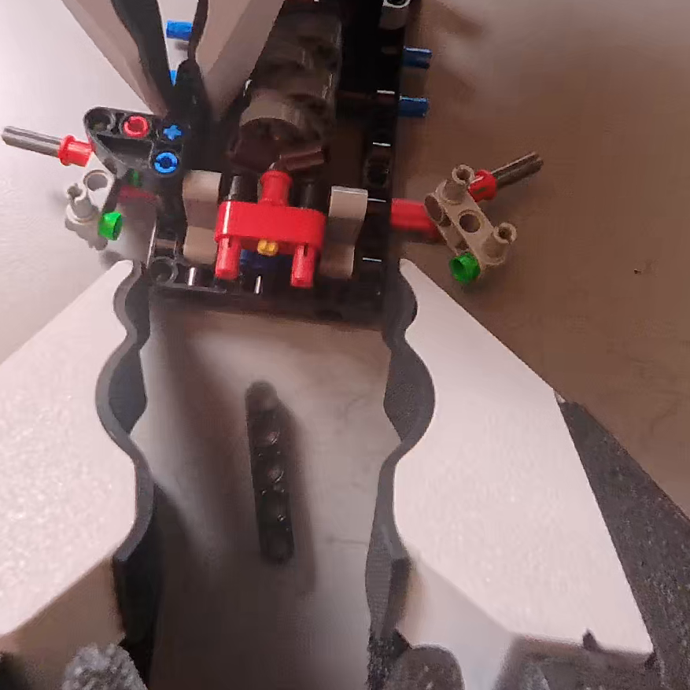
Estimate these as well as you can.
From this vantage point, how far off is the point at (301,451)? Roughly is fine. Say it as you would aloud.
Fifteen centimetres.

Quick one: depth of the point at (477,315)? Roughly is fine. Say it as you would aloud.
Sixteen centimetres.

What's the distance from my viewpoint to the point at (401,525)? Roughly is fine. Say it as you would aloud.
Eight centimetres.

Which is the closer of the two, the point at (529,667) or the point at (19,263)?
The point at (529,667).

Any idea how far the point at (529,667) is from the point at (401,525)? Roughly is fine. Say it as you would aloud.
Two centimetres.

I want to know how far the point at (680,129) is from the camera. Roughly is fine. Say it as you would aloud.
Eighteen centimetres.

